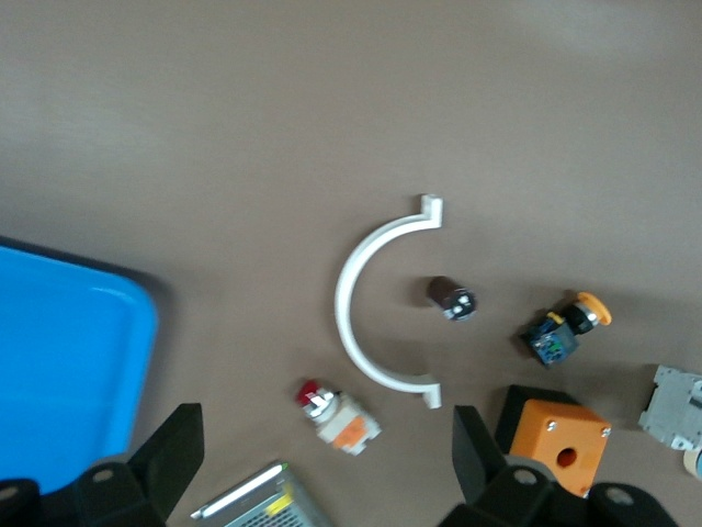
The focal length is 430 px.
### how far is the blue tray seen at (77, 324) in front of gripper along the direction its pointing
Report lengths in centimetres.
19.2 centimetres forward.

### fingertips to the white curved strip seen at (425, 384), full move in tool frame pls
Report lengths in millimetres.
It's 76 millimetres to the right, 67 millimetres down and 228 millimetres forward.

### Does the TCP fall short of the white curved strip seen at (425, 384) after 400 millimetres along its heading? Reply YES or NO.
NO

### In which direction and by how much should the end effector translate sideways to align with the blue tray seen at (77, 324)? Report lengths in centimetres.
Estimate: 22.4 centimetres to the left.

